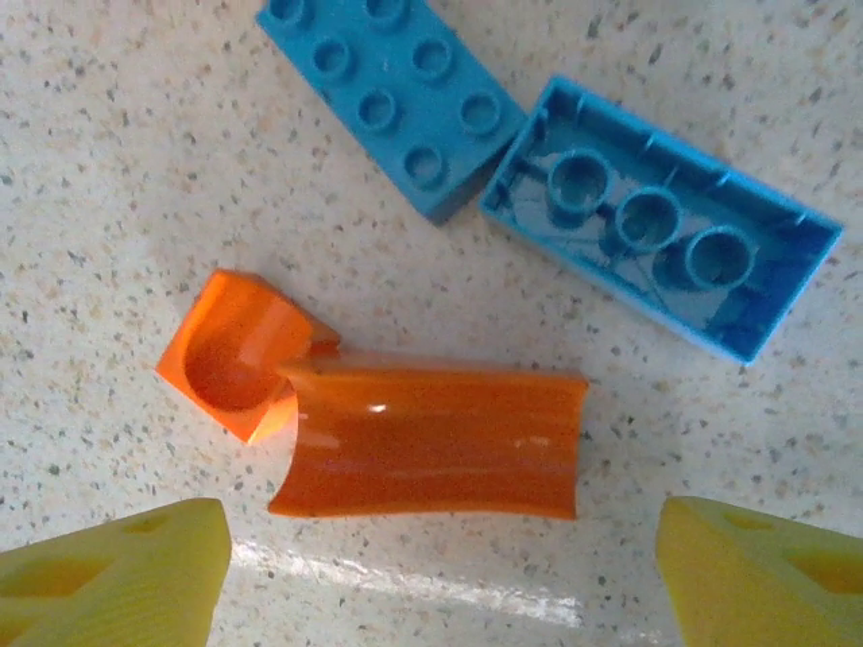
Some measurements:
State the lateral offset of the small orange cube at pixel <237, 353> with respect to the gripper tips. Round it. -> left: 2 in
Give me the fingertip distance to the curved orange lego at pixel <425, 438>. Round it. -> 1 in
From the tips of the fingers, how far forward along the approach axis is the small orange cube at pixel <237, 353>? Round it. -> 2 in
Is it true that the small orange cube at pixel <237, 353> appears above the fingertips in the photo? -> yes
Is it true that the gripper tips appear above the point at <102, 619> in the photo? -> yes
